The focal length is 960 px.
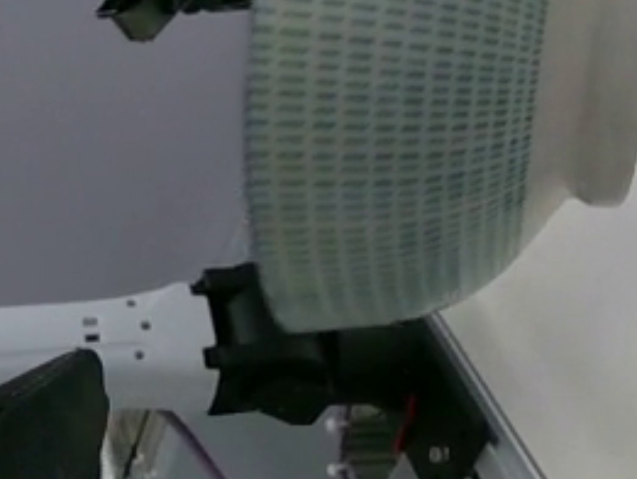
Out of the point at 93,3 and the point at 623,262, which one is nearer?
the point at 623,262

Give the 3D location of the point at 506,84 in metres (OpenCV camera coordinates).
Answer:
(0.028, -0.023, 0.143)

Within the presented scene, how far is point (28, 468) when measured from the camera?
0.408ft

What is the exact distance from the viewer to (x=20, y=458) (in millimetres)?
122

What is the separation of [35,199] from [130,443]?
1.376 feet

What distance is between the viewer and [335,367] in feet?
1.93

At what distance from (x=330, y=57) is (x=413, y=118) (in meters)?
0.01

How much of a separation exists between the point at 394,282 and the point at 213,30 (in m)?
0.66

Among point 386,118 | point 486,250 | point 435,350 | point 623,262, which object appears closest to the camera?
point 386,118

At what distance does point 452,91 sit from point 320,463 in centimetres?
62.9

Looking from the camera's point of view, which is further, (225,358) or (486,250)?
(225,358)

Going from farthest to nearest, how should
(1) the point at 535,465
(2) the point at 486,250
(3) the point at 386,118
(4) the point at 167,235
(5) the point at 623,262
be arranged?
(4) the point at 167,235 → (1) the point at 535,465 → (5) the point at 623,262 → (2) the point at 486,250 → (3) the point at 386,118

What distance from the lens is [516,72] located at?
0.471 ft

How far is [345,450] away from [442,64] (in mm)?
543

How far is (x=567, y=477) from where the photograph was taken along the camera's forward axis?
50.3 centimetres

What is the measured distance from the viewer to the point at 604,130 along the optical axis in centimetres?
16.2

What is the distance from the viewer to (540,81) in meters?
0.15

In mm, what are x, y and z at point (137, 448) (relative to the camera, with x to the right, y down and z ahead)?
(-208, 243, 1137)

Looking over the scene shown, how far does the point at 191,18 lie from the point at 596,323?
0.43 m

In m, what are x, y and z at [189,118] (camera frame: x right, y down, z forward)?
(-0.108, -0.102, 0.829)

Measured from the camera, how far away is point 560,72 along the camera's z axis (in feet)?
0.50

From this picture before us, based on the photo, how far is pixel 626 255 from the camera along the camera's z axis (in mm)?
478
